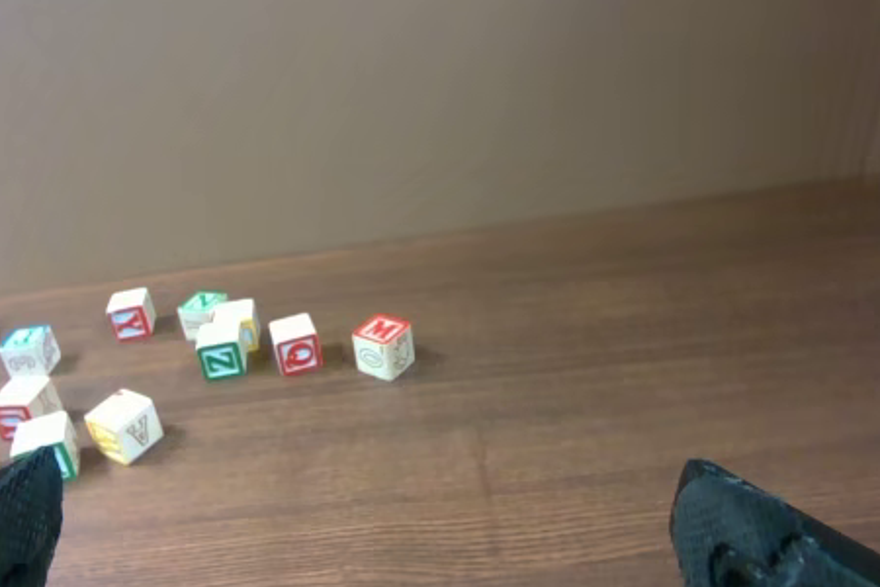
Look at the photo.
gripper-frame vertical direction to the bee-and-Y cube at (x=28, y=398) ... down
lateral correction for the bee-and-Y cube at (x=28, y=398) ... 23cm to the left
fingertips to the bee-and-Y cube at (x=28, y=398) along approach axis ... 27cm
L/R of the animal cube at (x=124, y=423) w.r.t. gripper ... left
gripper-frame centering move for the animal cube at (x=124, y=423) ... 15cm to the left / 18cm down
